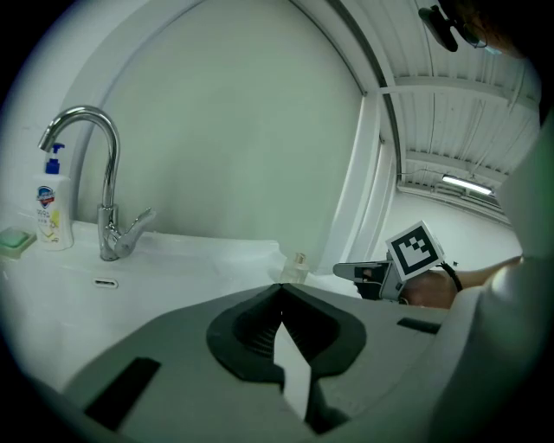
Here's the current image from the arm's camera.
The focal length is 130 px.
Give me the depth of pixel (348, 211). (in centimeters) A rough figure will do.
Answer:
117
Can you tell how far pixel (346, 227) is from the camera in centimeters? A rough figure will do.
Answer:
117
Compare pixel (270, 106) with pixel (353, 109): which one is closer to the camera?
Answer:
pixel (270, 106)
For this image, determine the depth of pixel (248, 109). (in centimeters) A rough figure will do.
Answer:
44
